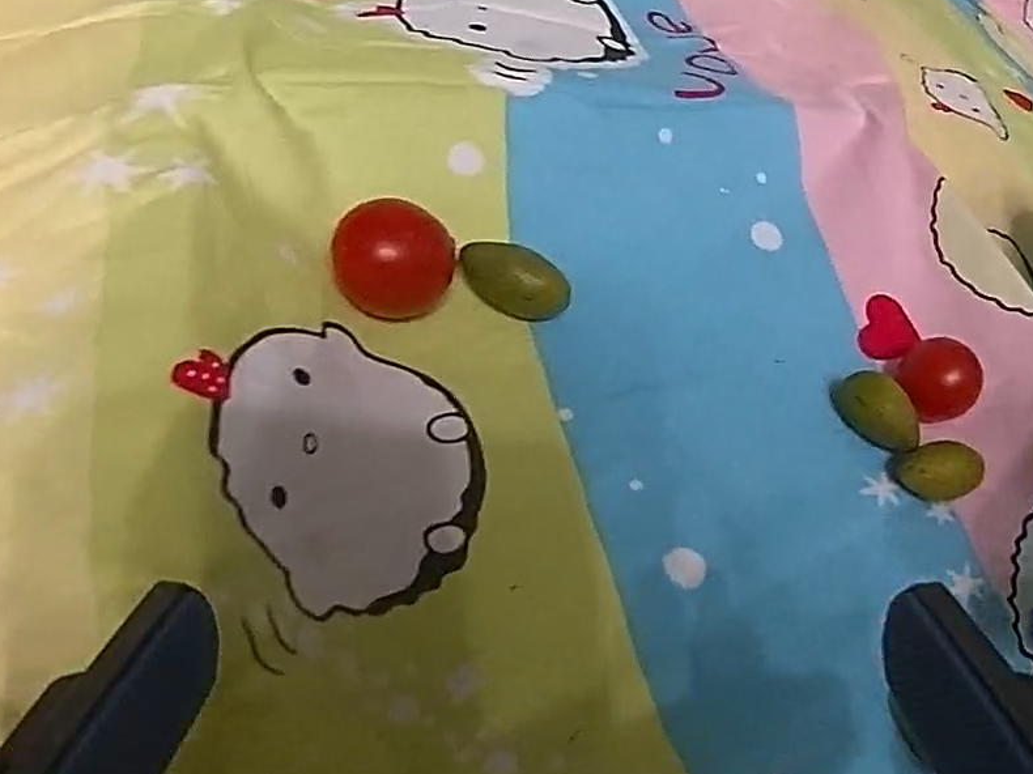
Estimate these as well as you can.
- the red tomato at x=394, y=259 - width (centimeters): 3.3
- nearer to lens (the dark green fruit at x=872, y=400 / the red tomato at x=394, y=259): red tomato
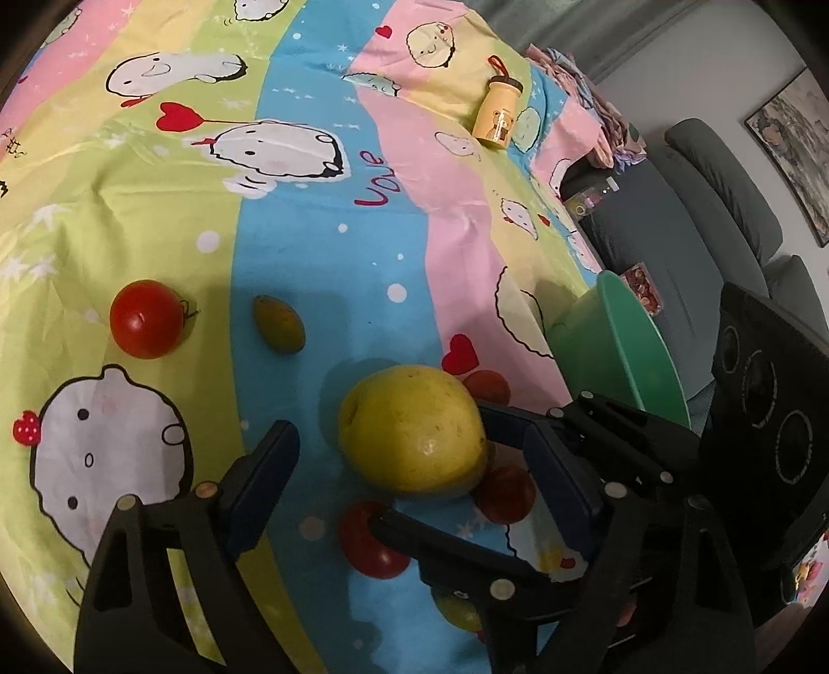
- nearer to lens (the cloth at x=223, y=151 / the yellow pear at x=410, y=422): yellow pear
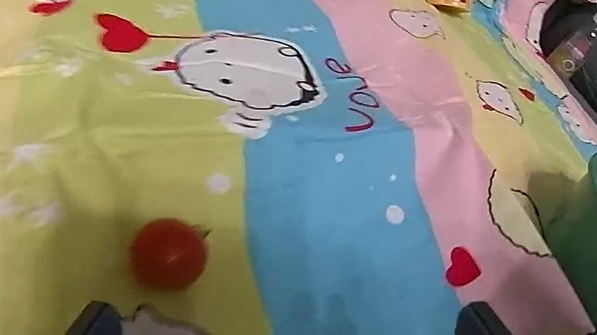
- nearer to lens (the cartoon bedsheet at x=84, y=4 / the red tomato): red tomato
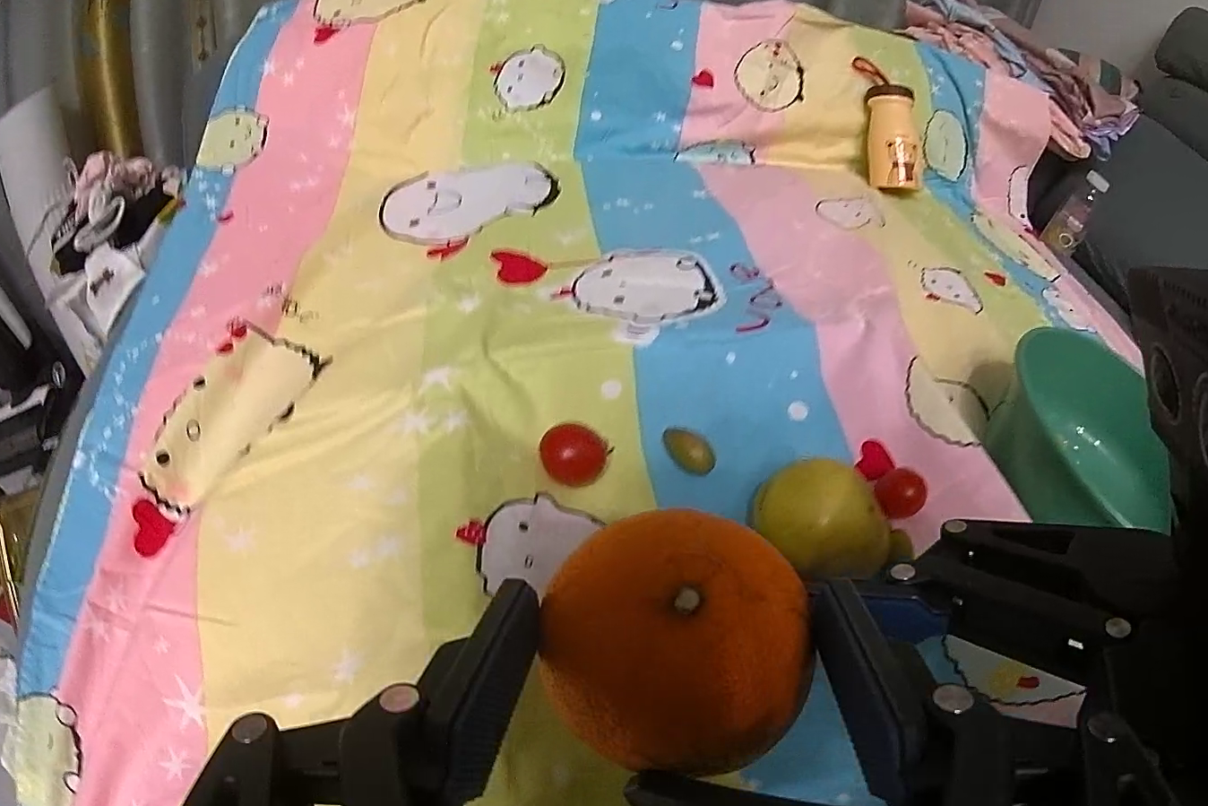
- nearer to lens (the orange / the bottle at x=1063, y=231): orange
